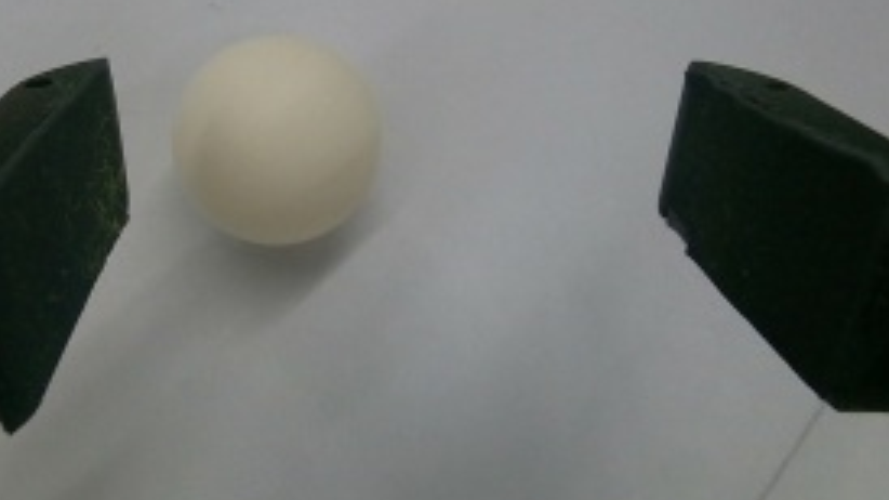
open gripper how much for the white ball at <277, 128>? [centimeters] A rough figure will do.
about 4cm
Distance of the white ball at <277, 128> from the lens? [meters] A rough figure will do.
about 0.12m
